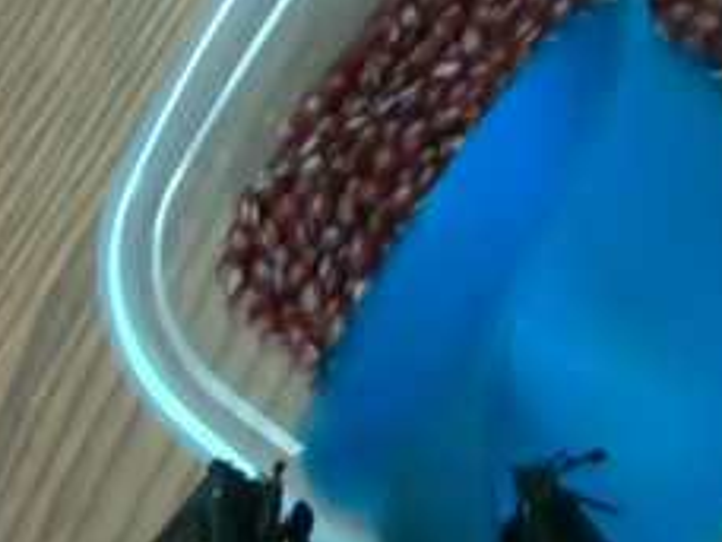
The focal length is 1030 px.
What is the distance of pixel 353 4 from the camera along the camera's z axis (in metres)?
0.21

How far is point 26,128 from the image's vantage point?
0.28 meters

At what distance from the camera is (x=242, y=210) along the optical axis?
0.731ft

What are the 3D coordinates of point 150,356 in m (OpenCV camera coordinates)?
(-0.039, 0.015, 0.196)

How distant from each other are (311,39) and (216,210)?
0.04m

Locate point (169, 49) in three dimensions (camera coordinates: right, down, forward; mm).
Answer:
(-50, -58, 265)

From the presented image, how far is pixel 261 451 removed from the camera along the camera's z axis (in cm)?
19.9

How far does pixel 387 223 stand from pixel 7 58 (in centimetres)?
12.3

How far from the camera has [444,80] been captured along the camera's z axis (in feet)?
0.73

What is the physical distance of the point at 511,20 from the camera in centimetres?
21.7

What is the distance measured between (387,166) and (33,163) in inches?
4.24

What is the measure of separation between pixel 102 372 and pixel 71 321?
0.02m

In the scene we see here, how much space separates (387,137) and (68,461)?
13.0cm

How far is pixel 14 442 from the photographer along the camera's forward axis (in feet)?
0.94

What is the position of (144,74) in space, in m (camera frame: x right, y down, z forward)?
(-0.057, -0.052, 0.267)

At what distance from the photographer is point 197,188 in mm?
202

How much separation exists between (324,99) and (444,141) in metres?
0.03

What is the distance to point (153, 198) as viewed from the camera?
0.635 ft
